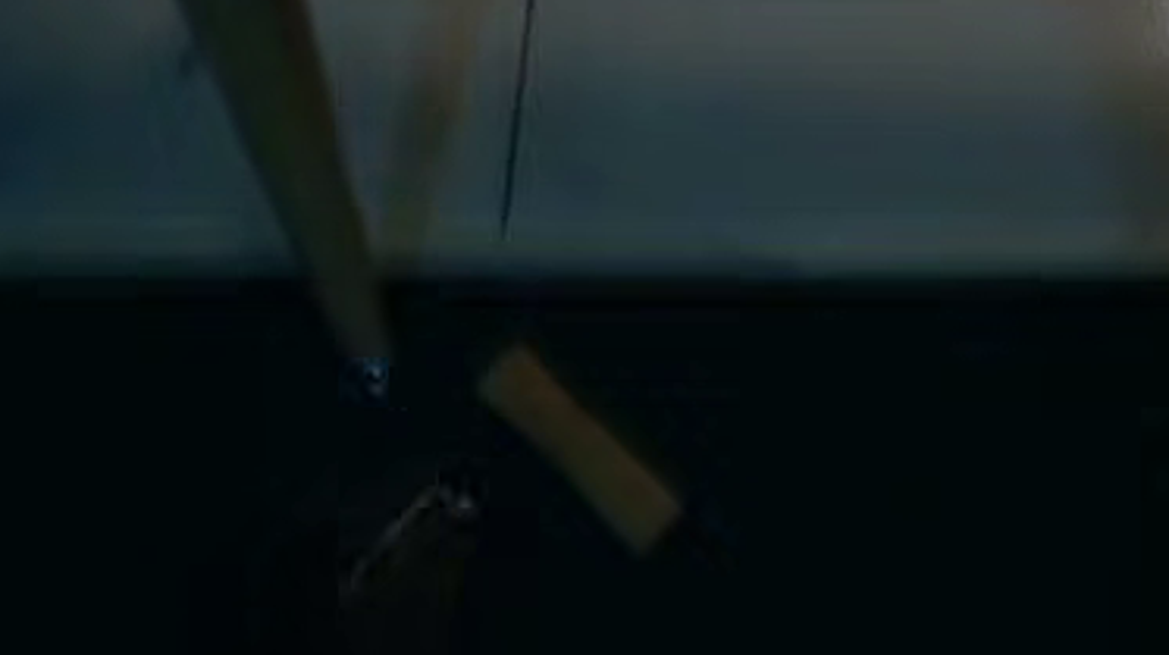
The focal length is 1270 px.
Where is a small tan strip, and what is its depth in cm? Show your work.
Position in the image: (575, 443)
Endpoints: (493, 363), (666, 536)
Apparent span = √((666 - 493)² + (536 - 363)²) = 245 px
Real span ≈ 15.3 cm
Depth = focal length · real span / apparent span = 1270 · 15.3 / 245 = 79.3 cm
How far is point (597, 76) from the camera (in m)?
0.844
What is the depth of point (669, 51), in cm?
84.6
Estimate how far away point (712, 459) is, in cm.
75.0
